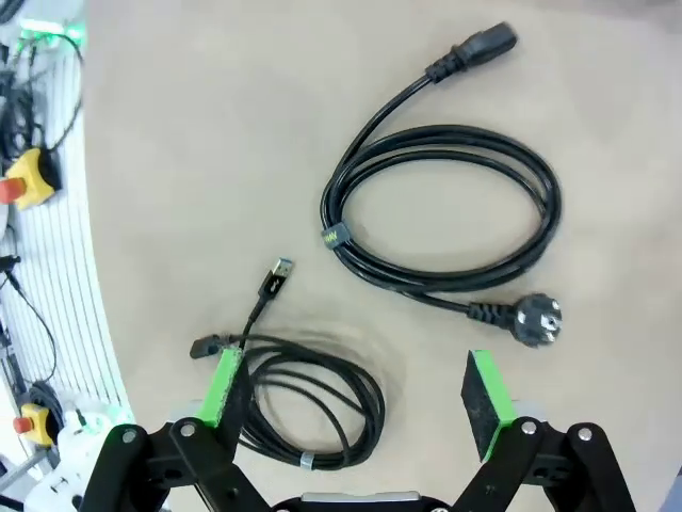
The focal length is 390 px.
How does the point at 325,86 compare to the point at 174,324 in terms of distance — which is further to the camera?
the point at 174,324

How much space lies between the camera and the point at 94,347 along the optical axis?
0.554m

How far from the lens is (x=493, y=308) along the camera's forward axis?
23.9 cm

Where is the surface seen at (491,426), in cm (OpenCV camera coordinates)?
(4.4, 4.6, 10.2)

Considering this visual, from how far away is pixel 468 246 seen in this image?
249 millimetres

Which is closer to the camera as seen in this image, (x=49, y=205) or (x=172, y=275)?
(x=172, y=275)

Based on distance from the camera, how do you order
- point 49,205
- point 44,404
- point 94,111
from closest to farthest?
point 94,111 < point 49,205 < point 44,404

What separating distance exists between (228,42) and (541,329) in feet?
0.975

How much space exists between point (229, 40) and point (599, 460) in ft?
1.044

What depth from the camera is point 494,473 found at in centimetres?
7.6

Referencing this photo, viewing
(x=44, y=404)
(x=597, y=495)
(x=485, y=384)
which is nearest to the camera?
(x=597, y=495)

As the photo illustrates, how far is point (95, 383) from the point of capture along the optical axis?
0.576 m

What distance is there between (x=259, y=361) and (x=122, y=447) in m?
0.225

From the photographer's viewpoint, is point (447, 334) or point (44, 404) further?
point (44, 404)

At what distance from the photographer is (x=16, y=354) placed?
0.636 m

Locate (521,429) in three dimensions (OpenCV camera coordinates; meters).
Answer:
(0.047, 0.043, 0.090)

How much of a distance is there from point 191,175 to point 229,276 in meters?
0.085

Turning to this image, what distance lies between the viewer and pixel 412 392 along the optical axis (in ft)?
0.927

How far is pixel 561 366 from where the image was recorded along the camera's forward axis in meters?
0.252

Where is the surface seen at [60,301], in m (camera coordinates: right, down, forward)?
(-0.499, 0.058, 0.553)

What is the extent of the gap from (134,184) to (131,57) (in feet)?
0.380

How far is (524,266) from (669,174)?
138 millimetres

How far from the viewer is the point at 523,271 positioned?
0.238 m
